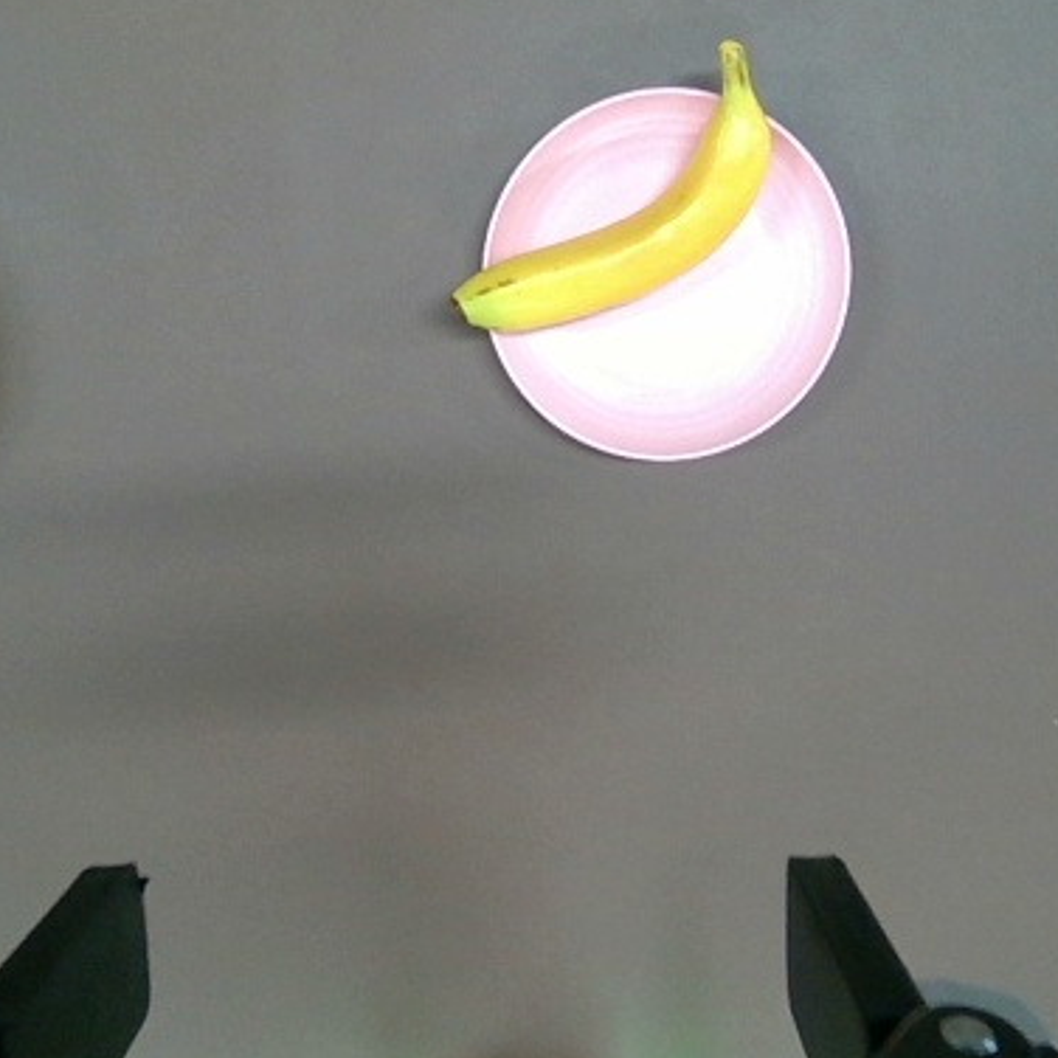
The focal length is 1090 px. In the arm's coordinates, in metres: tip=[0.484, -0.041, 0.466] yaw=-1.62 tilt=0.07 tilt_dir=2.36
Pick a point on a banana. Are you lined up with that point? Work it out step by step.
Banana: pixel (623, 251)
Where the gripper would land: (551, 446)
Offset right in the image ≈ 0.040 m
Offset up in the image ≈ 0.108 m
Image right, in the arm's axes = (cos(yaw), sin(yaw)) = (cos(-1.62), sin(-1.62)) = (-0.049, -0.999)
Image up, in the arm's axes = (-sin(yaw), cos(yaw)) = (0.999, -0.049)
Move = offset right × image right + offset up × image up = 0.040 × (-0.049, -0.999) + 0.108 × (0.999, -0.049) = (0.106, -0.045) m
Target = tip + move = (0.484, -0.041) + (0.106, -0.045) = (0.590, -0.086) m
Distance to move = √(0.106² + (-0.045)²) = 0.115 m
Lined up (within 0.02 m)? 0.115 ≥ 0.02, so no
